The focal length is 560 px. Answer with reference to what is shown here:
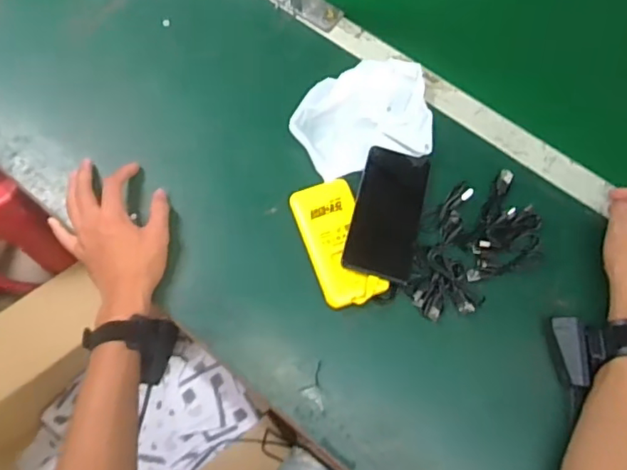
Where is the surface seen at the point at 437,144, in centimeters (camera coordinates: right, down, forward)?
(14.2, -10.4, 64.1)

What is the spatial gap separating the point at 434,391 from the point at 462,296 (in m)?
0.10

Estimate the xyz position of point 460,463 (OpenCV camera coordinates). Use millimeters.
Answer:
(141, 219, 535)

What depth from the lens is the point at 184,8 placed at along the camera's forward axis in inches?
28.75

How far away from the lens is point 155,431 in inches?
44.68

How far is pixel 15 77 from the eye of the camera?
2.251 feet

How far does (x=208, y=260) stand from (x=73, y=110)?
259 millimetres

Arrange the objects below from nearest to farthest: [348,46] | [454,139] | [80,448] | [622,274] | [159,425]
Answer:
1. [80,448]
2. [622,274]
3. [454,139]
4. [348,46]
5. [159,425]

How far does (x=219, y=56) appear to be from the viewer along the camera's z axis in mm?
701

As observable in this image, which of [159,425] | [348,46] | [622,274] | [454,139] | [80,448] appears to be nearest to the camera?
[80,448]

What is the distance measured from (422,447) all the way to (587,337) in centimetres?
19.0

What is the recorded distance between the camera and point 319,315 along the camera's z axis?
58.3 cm

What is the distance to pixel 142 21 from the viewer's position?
2.373ft

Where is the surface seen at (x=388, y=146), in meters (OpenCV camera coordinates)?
(0.086, -0.102, 0.639)

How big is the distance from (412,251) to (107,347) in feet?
1.06

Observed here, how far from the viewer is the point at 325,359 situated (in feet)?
1.87

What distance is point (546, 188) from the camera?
61.8cm

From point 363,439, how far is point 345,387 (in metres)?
0.05

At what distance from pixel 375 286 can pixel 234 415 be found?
2.254 feet

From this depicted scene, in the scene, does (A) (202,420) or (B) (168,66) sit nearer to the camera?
(B) (168,66)

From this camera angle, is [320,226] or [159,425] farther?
[159,425]

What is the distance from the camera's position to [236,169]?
64.3 centimetres

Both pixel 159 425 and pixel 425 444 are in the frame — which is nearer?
pixel 425 444
